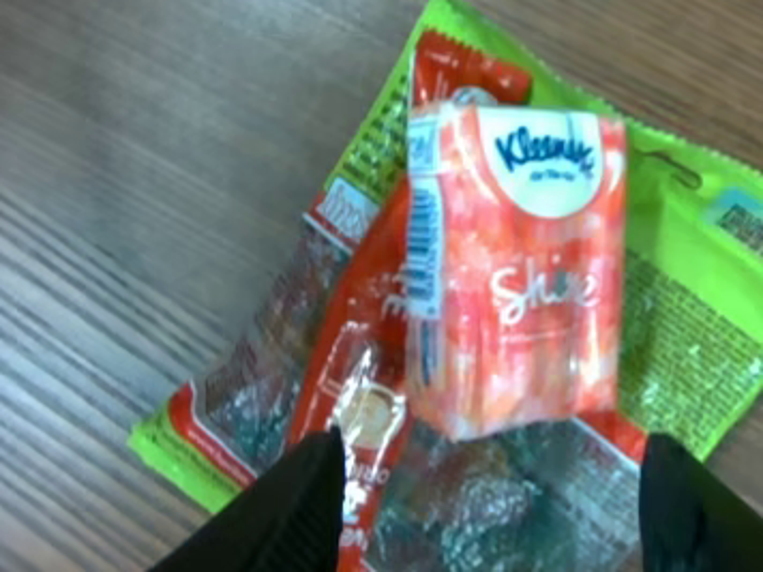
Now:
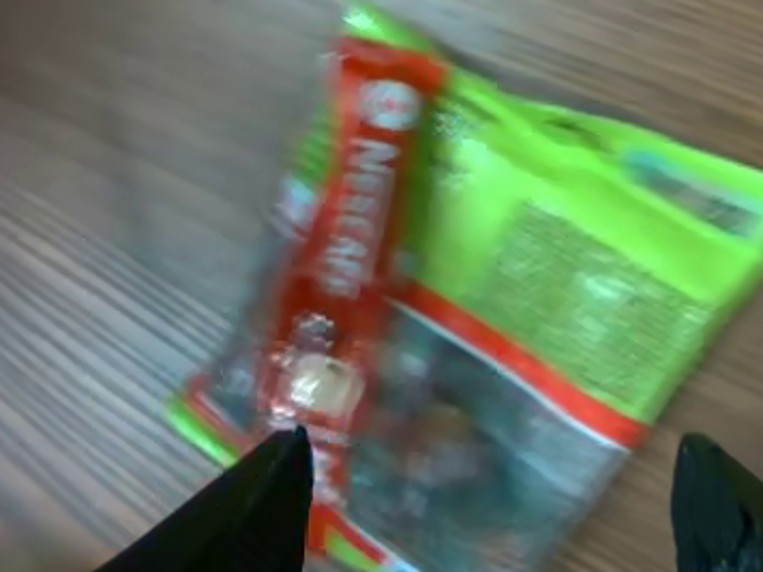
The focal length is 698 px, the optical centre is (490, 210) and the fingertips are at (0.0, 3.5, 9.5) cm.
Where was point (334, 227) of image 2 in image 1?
[398, 244]
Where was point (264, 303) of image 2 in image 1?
[297, 320]
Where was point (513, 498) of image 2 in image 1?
[551, 542]
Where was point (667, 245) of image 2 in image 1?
[740, 288]
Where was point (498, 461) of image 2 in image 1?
[539, 504]
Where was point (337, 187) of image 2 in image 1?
[400, 198]
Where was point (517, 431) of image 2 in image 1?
[566, 473]
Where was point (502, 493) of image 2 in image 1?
[540, 538]
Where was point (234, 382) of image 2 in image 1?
[233, 404]
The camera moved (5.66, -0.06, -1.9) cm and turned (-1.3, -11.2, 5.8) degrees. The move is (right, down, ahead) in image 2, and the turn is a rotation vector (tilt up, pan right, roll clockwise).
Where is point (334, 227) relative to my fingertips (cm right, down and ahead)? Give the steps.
Match in image 1: (398, 244)
Lens distortion: small
Corrected for the turn = (398, 244) rotated by (1.3, 11.2, -5.8) degrees = (538, 230)
Parallax in x = 538 − 334 = 204 px
Pixels from centre = 538 − 490 = 48 px
Depth = (focal length × move right − pixels from centre × move ahead) ÷ parallax = (698 × 5.66 − 48 × (-1.9)) ÷ 204 = (3950.68 − (-91.2)) ÷ 204 = 4041.88 ÷ 204 = 19.8 cm
Right of the camera = (x − centre x) × depth ÷ focal length = (334 − 490) × 19.8 ÷ 698 = -4.4 cm
Down from the camera = (y − centre y) × depth ÷ focal length = (227 − 210) × 19.8 ÷ 698 = 0.5 cm
Offset = (right, down, depth) − fingertips = (-4.4, 0.5, 19.8) − (0.0, 3.5, 9.5) = (-4.4, -3.0, 10.3) cm
Between the fingers? no
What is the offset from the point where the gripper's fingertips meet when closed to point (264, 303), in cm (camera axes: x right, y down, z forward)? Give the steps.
Match in image 1: (297, 320)
Lens distortion: small
Corrected for the turn = (297, 320) rotated by (1.3, 11.2, -5.8) degrees = (449, 312)
Parallax in x = 449 − 264 = 185 px
Pixels from centre = 449 − 490 = -41 px
Depth = (focal length × move right − pixels from centre × move ahead) ÷ parallax = (698 × 5.66 − (-41) × (-1.9)) ÷ 185 = (3950.68 − 77.9) ÷ 185 = 3872.78 ÷ 185 = 20.9 cm
Right of the camera = (x − centre x) × depth ÷ focal length = (264 − 490) × 20.9 ÷ 698 = -6.8 cm
Down from the camera = (y − centre y) × depth ÷ focal length = (303 − 210) × 20.9 ÷ 698 = 2.8 cm
Offset = (right, down, depth) − fingertips = (-6.8, 2.8, 20.9) − (0.0, 3.5, 9.5) = (-6.8, -0.7, 11.4) cm
Between the fingers? no
